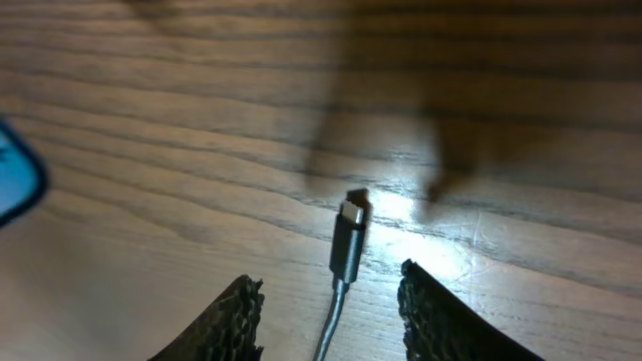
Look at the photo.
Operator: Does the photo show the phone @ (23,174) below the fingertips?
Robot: no
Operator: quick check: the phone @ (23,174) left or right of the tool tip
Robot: left
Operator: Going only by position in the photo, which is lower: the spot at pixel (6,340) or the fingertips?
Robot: the spot at pixel (6,340)
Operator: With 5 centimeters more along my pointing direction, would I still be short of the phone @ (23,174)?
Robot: yes
